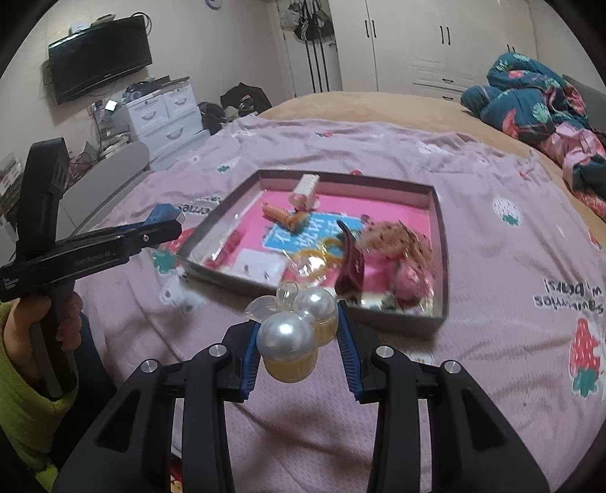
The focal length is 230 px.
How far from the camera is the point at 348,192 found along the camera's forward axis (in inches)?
14.27

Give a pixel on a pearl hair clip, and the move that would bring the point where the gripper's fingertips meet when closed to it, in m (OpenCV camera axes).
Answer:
(294, 334), offset (-0.004, -0.002, -0.040)

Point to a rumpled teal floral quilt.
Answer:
(538,102)

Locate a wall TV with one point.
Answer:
(100, 53)

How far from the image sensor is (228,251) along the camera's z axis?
0.294m

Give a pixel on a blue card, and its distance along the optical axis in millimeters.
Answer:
[303,235], 308 millimeters

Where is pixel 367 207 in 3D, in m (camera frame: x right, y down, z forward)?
(0.100, -0.063, 0.338)

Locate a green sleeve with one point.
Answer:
(19,382)

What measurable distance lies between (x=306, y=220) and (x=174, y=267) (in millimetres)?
200

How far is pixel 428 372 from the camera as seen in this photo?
0.066 metres

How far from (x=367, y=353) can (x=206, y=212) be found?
0.379m

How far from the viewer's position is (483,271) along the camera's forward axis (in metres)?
0.215

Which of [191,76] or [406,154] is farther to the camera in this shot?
[191,76]

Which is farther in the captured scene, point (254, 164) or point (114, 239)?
point (254, 164)

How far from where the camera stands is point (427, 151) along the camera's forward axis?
1.466ft

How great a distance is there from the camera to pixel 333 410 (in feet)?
0.504

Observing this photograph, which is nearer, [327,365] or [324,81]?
[327,365]

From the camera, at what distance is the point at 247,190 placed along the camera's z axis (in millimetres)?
385

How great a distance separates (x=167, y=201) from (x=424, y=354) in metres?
0.527

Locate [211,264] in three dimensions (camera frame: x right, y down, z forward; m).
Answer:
(-0.115, 0.020, 0.282)

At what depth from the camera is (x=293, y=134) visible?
59.5 centimetres

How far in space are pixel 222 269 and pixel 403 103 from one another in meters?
1.243
